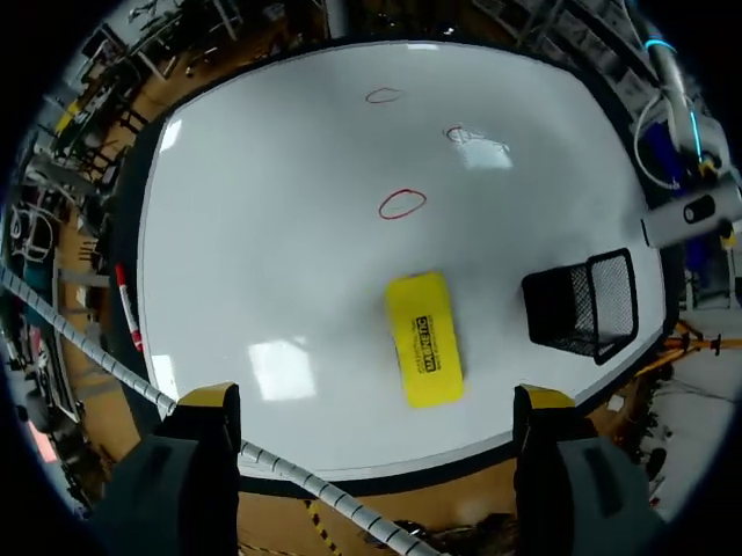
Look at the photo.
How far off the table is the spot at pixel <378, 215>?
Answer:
About 0 centimeters.
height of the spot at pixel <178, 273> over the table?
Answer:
About 0 centimeters.
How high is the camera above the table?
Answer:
About 22 centimeters.
